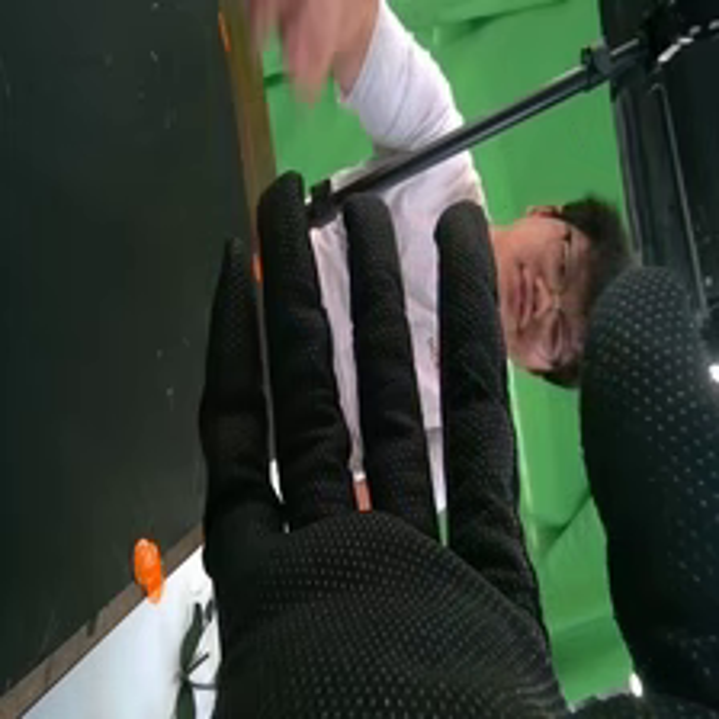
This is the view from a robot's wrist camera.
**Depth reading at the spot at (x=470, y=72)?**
I'd say 1.35 m.

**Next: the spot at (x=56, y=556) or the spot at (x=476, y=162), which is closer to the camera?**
That's the spot at (x=56, y=556).

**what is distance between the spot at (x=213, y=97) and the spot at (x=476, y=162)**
I get 1.28 m.

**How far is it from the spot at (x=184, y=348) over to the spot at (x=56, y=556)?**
0.11 m or so.

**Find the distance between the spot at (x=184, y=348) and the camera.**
Around 0.24 m.

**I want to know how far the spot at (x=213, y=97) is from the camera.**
Close to 0.35 m.

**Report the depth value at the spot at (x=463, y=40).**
Roughly 1.35 m from the viewpoint.

